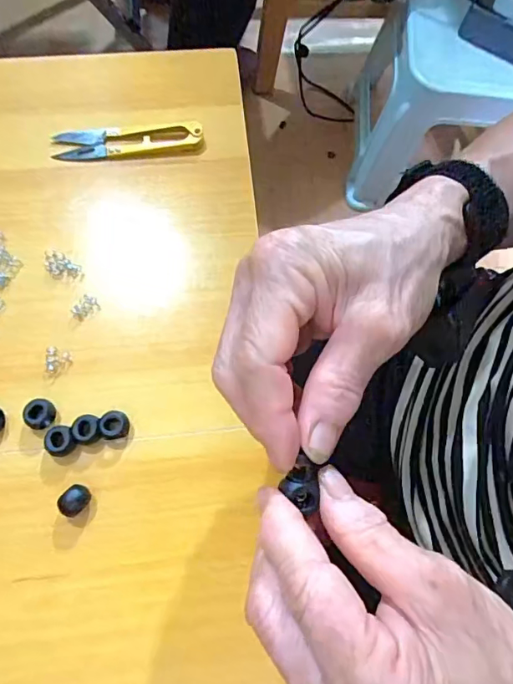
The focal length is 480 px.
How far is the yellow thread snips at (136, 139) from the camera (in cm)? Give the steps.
Endpoints: (51, 143), (203, 132)
Physical span ≈ 11.1 cm
Span in pixels = sqrt((203 - 51)^2 + (143 - 132)^2) = 152 px
Depth = focal length * physical span / span in pixels = 480 * 11.1 / 152 = 35.1 cm
